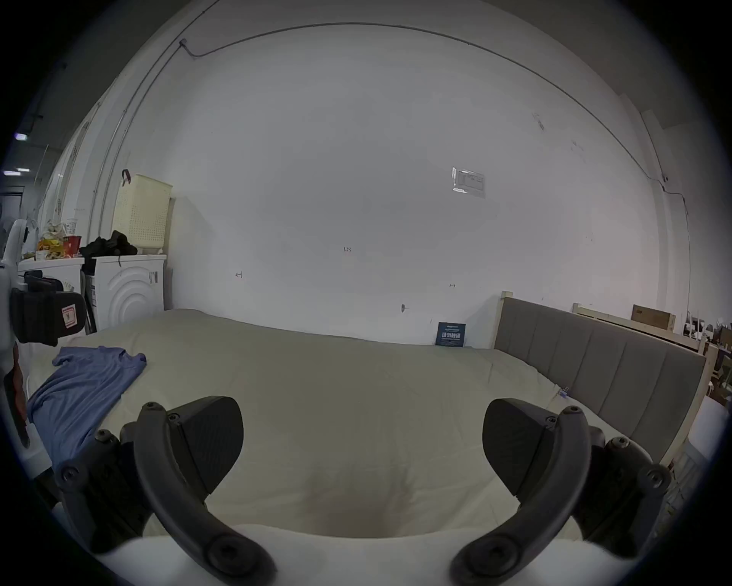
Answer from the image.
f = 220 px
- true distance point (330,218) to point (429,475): 45.5 inches.
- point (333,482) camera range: 11.3 inches.
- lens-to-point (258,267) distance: 45.2 inches.
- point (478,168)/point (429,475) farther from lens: Point (478,168).
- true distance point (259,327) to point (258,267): 13.6 inches.
